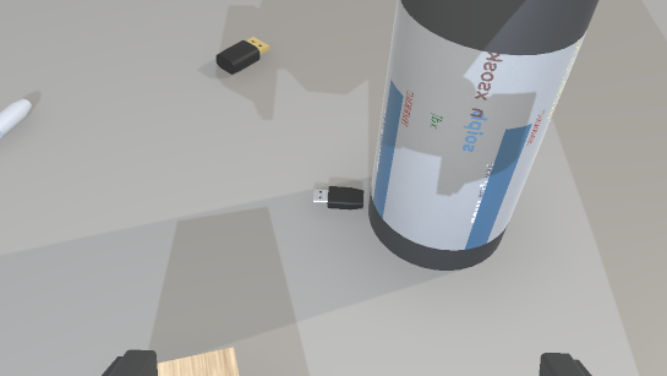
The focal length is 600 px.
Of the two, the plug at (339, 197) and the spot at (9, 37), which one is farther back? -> spot at (9, 37)
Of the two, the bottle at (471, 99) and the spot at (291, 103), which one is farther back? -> spot at (291, 103)
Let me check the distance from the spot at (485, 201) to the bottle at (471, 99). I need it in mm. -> 52
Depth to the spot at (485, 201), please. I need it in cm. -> 23.1
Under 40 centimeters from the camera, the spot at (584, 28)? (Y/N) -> Y
